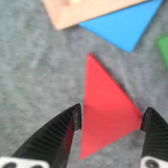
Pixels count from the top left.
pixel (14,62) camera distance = 122 mm.
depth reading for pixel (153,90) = 126 mm.
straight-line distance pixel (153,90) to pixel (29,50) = 97 mm.
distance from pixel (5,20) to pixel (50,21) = 29 mm.
